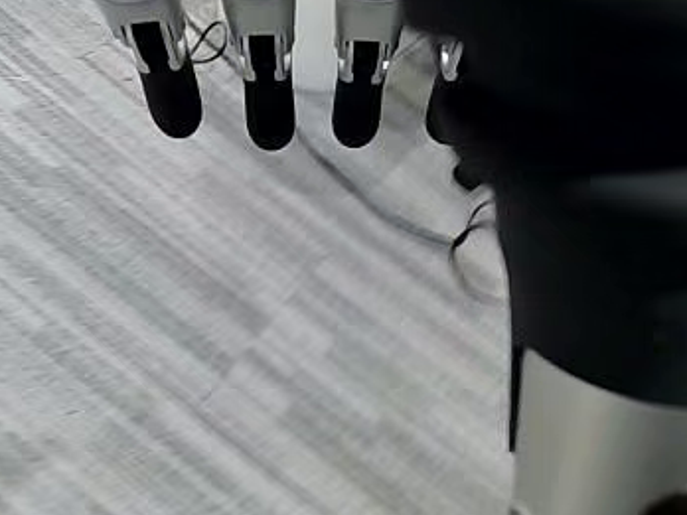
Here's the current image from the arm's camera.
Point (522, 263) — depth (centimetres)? 7.5 centimetres
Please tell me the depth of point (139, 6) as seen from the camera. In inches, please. 5.0 inches
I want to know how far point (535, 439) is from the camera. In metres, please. 0.088 metres
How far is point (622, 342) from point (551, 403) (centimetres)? 1.7 centimetres
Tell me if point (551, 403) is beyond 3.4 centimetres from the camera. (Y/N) Y
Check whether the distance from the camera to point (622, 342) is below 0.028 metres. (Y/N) N
